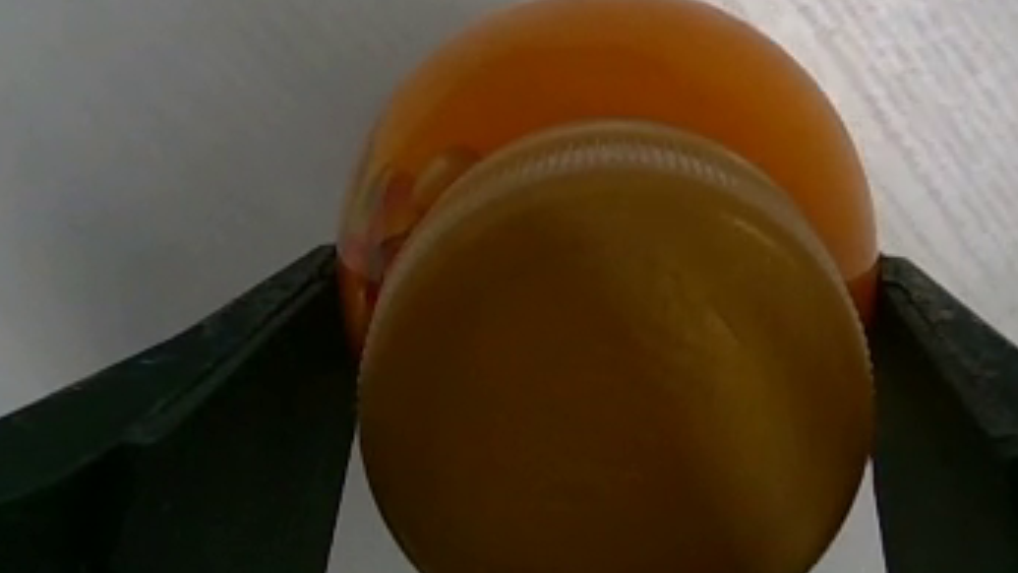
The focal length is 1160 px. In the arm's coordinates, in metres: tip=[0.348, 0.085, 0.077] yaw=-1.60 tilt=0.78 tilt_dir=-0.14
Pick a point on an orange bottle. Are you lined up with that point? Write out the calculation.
Orange bottle: at (606, 243)
Spot straight below the gripper: (611, 280)
Offset right in the image ~ -0.003 m
Offset up in the image ~ 0.013 m
Image right, in the arm's axes = (cos(yaw), sin(yaw)) = (cos(-1.60), sin(-1.60)) = (-0.029, -1.000)
Image up, in the arm's axes = (-sin(yaw), cos(yaw)) = (1.000, -0.029)
Move = offset right * image right + offset up * image up = -0.003 * (-0.029, -1.000) + 0.013 * (1.000, -0.029) = (0.013, 0.003) m
New position = tip + move = (0.348, 0.085) + (0.013, 0.003) = (0.361, 0.088) m
Distance to move = sqrt(0.013**2 + 0.003**2) = 0.013 m
Lined up (within 0.02 m)? 0.013 < 0.02, so yes
